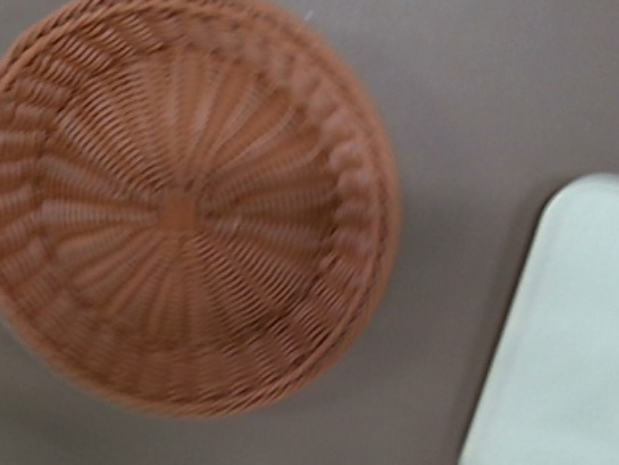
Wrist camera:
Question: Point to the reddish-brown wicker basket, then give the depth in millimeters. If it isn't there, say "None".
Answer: (178, 199), 442 mm

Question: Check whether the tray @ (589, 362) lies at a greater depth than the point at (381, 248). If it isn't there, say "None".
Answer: Yes.

